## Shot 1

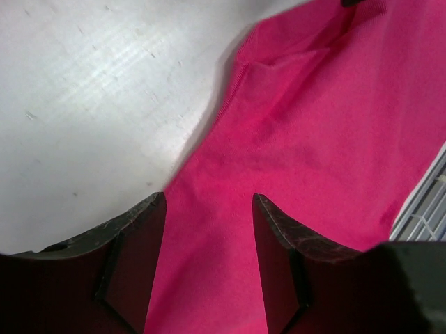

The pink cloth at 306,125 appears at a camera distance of 22 centimetres.
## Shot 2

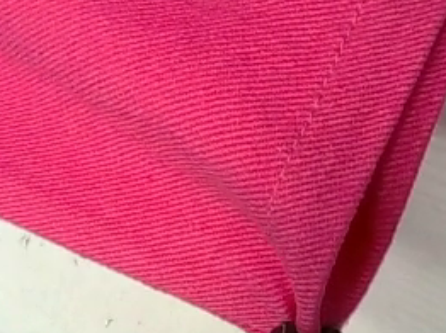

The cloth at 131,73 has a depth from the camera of 18 centimetres.
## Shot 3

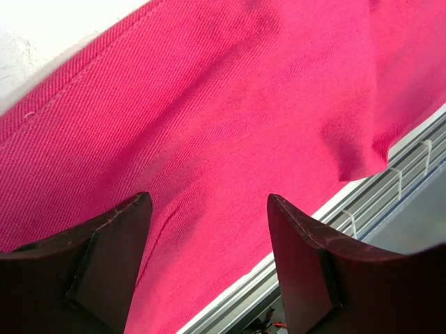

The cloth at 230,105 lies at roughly 16 centimetres from the camera.
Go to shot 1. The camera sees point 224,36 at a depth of 20 centimetres.
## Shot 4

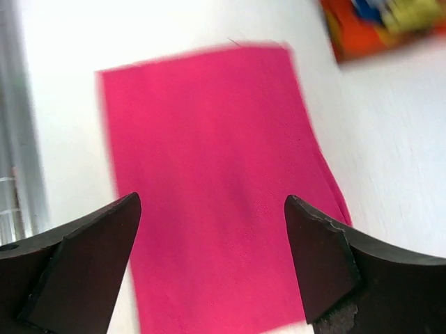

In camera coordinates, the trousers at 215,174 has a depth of 32 centimetres.
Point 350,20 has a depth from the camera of 33 centimetres.
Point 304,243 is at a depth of 12 centimetres.
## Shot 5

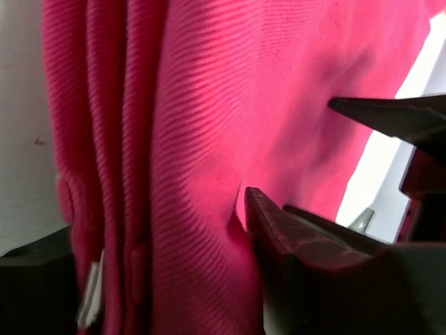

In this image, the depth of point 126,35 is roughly 8 centimetres.
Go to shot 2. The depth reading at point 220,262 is 16 centimetres.
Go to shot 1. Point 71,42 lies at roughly 16 centimetres from the camera.
